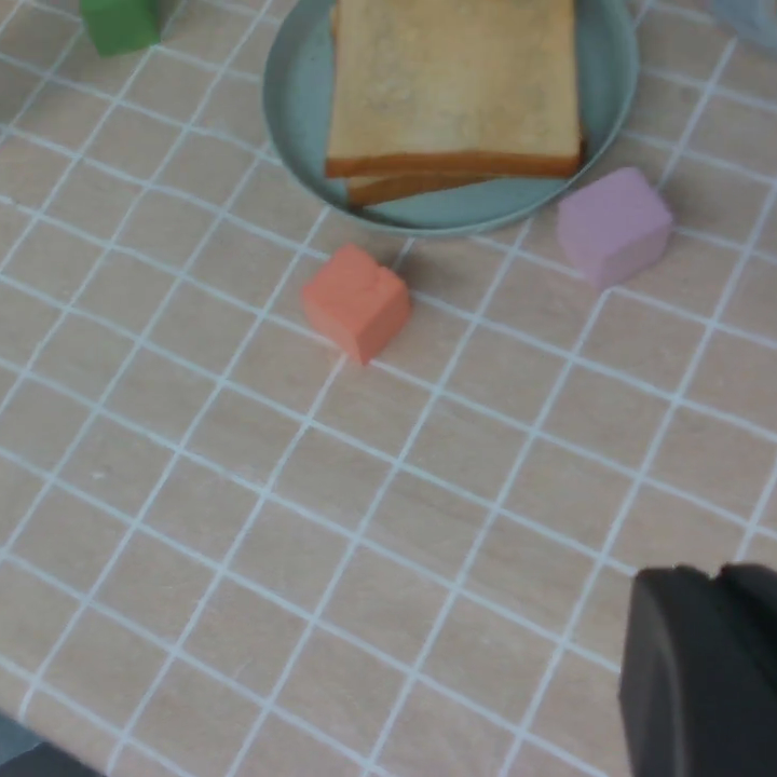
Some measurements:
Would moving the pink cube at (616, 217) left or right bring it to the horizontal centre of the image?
left
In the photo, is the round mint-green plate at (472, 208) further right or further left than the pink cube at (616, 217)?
left
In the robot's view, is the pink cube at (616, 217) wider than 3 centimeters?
yep
